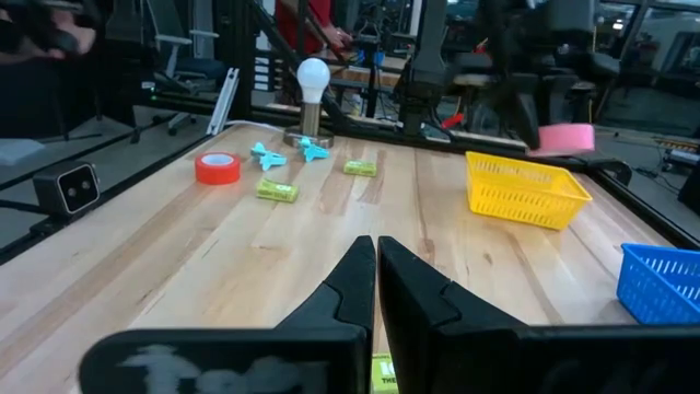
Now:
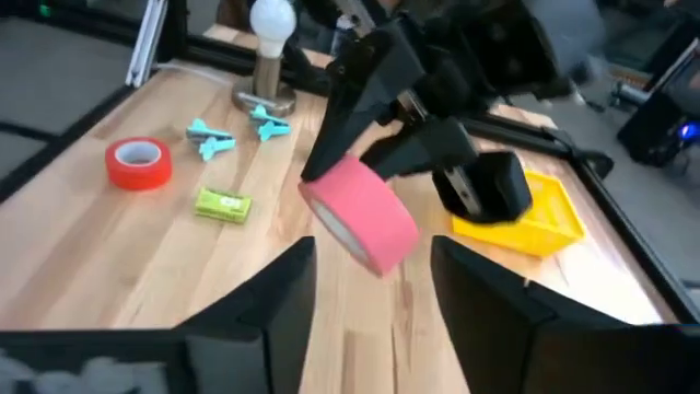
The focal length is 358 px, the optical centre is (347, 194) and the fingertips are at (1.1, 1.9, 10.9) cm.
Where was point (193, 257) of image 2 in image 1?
[255, 218]
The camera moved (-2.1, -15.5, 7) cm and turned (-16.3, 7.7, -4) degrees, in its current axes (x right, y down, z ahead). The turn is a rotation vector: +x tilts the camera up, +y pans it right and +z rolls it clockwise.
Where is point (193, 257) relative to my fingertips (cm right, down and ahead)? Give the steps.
Same point in image 1: (255, 218)
Lens distortion: small
With the camera's turn undone = (255, 218) rotated by (16.3, -7.7, 4) degrees = (200, 105)
Disparity in y = 105 - 257 = -152 px
Pixels from centre = 105 - 194 = -89 px
Depth = (focal length · move down - pixels from centre · move ahead) / disparity = (358 · (-15.5) - (-89) · 7) / (-152) = (-5549 - (-623)) / (-152) = -4926 / (-152) = 32.4 cm
Right of the camera ≈ -14.1 cm
Down from the camera ≈ 5.8 cm
Offset = (right, down, depth) - fingertips = (-14.1, 5.8, 32.4) - (1.1, 1.9, 10.9) = (-15.2, 3.9, 21.5) cm
Between the fingers? no
